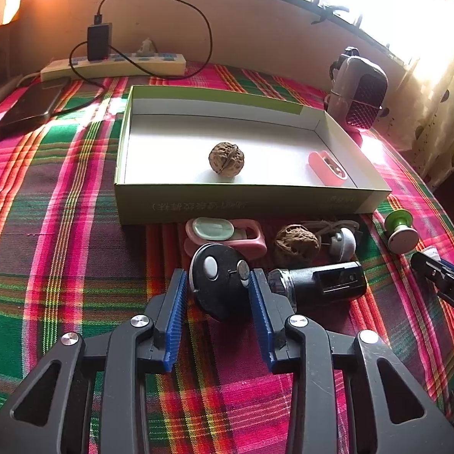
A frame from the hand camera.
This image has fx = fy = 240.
Prompt: If the power strip at (165, 65) had been mistakenly moved to exactly where the black power bank at (37, 103) is, which way would it need to go back in the image, left or right?
Response: Right

Prompt: If the camera's near clipping plane were pushed steadily outward, which of the power strip at (165, 65) or the black power bank at (37, 103) would get clipped first?
Response: The black power bank

Prompt: Project the centers of the power strip at (165, 65) and the black power bank at (37, 103) onto the image's horizontal axis. Which end of the resulting interval, right or left, comes from the black power bank at (37, 103)?
Response: Left

Prompt: If you read the image row by row starting at the bottom edge, which of the power strip at (165, 65) or the walnut at (227, 162) comes up first?
Response: The walnut

Prompt: Suppose the pink case at (333, 177) gets nudged to the right in the picture; would it end up more centred?
Response: No

Prompt: If paint floods the photo upward from the bottom, does the power strip at (165, 65) stay clear of it longer than the walnut at (227, 162)?
Response: Yes

